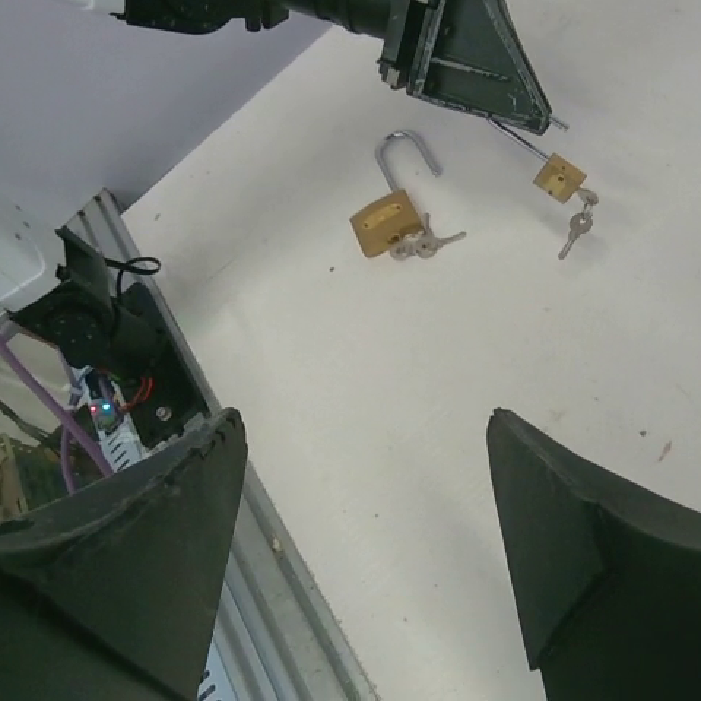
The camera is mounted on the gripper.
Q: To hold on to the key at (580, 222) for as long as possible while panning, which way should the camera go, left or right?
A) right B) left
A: A)
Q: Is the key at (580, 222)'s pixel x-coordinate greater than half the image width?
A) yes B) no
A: A)
